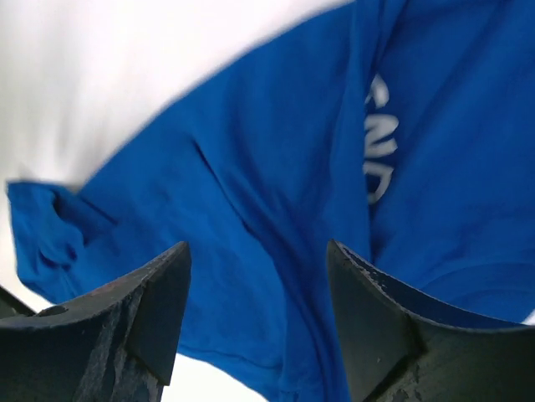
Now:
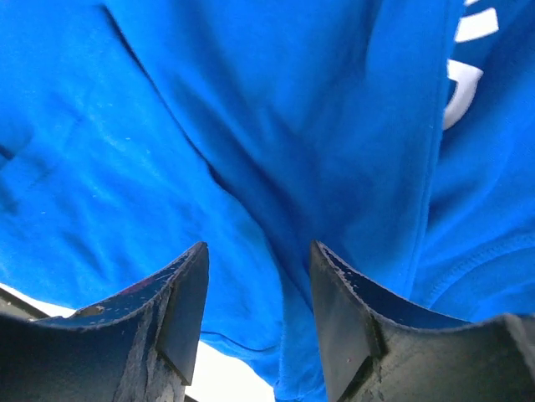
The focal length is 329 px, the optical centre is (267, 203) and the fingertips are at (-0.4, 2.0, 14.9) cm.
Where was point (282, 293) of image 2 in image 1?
[287, 313]
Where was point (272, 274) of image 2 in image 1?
[281, 298]
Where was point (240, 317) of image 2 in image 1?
[259, 336]
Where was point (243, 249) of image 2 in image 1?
[261, 281]
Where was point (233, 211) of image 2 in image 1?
[258, 254]
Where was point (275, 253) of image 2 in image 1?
[283, 281]
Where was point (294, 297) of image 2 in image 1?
[296, 318]
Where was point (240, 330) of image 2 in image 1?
[256, 350]
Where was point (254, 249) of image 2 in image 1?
[268, 280]
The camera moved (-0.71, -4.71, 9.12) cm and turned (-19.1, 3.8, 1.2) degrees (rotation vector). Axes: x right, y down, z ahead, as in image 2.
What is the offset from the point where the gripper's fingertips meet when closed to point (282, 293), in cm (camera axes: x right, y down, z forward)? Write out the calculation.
Match in image 1: (287, 313)
Lens distortion: small
Without the rotation = (287, 313) rotated by (19.1, -3.8, -1.2) degrees = (266, 199)
Shift in y = 199 - 293 = -94 px
Pixels from centre = 199 - 203 = -4 px
Depth = (focal length × move down - pixels from centre × move ahead) / shift = (329 × (-4.71) - (-4) × 9.12) / (-94) = (-1549.59 - (-36.48)) / (-94) = -1513.11 / (-94) = 16.1 cm
Right of the camera = (x - centre x) × depth / focal length = (282 - 267) × 16.1 / 329 = 0.7 cm
Down from the camera = (y - centre y) × depth / focal length = (293 - 203) × 16.1 / 329 = 4.4 cm
From the fingertips = (right, down, depth) - fingertips = (0.7, 4.4, 16.1) - (-0.4, 2.0, 14.9) = (1.1, 2.4, 1.2) cm
Would closing now pinch that exact spot? no
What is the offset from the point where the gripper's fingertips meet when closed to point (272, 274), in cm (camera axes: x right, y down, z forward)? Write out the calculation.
Match in image 1: (281, 298)
Lens distortion: small
Without the rotation = (281, 298) rotated by (19.1, -3.8, -1.2) degrees = (260, 186)
Shift in y = 186 - 274 = -88 px
Pixels from centre = 186 - 203 = -17 px
Depth = (focal length × move down - pixels from centre × move ahead) / shift = (329 × (-4.71) - (-17) × 9.12) / (-88) = (-1549.59 - (-155.04)) / (-88) = -1394.55 / (-88) = 15.8 cm
Right of the camera = (x - centre x) × depth / focal length = (272 - 267) × 15.8 / 329 = 0.2 cm
Down from the camera = (y - centre y) × depth / focal length = (274 - 203) × 15.8 / 329 = 3.4 cm
From the fingertips = (right, down, depth) - fingertips = (0.2, 3.4, 15.8) - (-0.4, 2.0, 14.9) = (0.6, 1.4, 0.9) cm
Would closing now pinch that exact spot? maybe
